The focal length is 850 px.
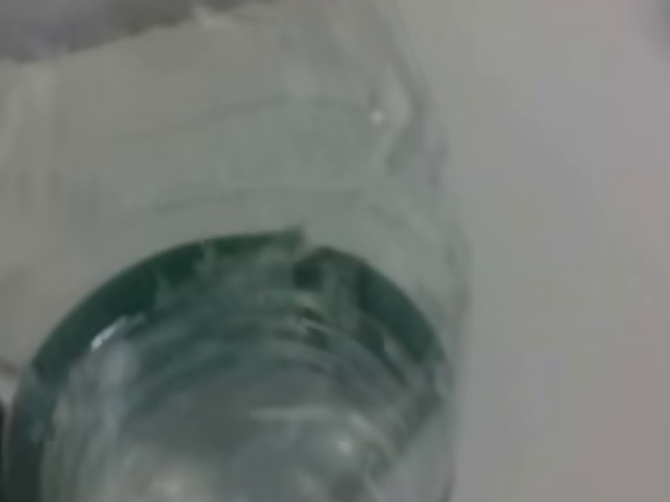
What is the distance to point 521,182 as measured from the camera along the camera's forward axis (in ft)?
0.764

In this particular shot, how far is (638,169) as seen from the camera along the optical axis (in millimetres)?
235

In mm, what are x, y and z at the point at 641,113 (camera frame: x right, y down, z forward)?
(89, -41, 257)

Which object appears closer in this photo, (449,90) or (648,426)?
(648,426)

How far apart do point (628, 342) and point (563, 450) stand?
0.033 meters

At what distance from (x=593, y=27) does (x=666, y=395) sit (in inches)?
6.47

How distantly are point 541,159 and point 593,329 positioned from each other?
65 millimetres

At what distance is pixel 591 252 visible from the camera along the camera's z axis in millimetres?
210

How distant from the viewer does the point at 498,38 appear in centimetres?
29.6

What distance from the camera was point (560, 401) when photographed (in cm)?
17.6

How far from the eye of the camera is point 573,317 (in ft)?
0.636

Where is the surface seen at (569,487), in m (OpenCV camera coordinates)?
(0.043, 0.043, 0.162)

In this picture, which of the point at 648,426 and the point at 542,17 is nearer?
the point at 648,426

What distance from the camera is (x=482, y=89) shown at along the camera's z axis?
0.270 m

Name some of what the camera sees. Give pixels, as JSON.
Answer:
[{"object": "bottle", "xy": [238, 322]}]

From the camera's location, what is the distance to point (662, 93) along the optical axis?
265mm

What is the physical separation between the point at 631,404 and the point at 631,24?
0.172m
